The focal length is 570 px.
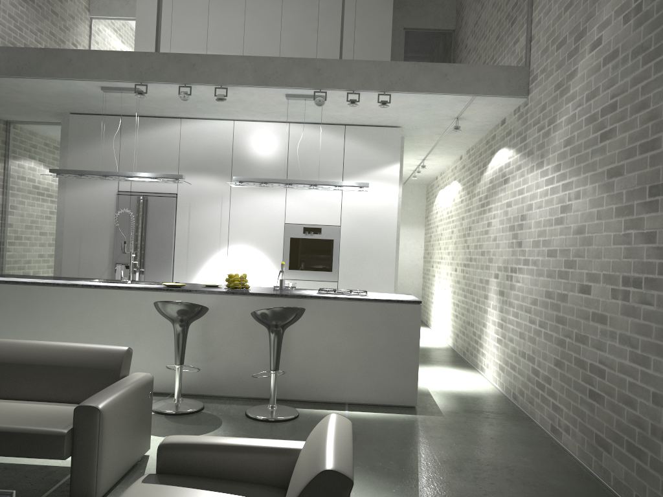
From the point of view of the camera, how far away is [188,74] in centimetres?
572

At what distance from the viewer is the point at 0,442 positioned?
9.53 ft

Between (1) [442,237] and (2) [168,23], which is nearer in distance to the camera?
(2) [168,23]

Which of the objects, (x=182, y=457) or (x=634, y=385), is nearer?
(x=182, y=457)

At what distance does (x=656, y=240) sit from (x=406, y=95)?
318cm

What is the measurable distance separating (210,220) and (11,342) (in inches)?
145

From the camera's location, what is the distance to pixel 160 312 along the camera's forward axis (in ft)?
15.6

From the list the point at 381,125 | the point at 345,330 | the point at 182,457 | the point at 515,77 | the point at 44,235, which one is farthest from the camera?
the point at 44,235

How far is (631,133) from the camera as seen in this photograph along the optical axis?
3.51 m

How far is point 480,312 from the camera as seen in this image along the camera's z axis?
7.22m

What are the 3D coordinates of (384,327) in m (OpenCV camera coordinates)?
(0.49, 0.72, 5.25)

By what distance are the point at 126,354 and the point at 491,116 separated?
15.4 ft

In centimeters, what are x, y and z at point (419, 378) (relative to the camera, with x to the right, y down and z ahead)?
(101, 148, 654)

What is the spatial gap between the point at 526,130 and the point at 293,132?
9.38 ft

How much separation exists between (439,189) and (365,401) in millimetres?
6528

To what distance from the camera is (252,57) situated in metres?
5.71

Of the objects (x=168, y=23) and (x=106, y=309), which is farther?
(x=168, y=23)

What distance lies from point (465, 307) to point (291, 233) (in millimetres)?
2748

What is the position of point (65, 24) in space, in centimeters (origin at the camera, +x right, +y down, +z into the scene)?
(-437, -369, 943)

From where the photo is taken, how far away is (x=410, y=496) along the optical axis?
10.9 feet

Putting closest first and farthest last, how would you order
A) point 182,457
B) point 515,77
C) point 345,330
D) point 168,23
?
point 182,457 → point 345,330 → point 515,77 → point 168,23

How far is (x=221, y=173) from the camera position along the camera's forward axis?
7213 millimetres

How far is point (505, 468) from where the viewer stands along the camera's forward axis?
12.5ft
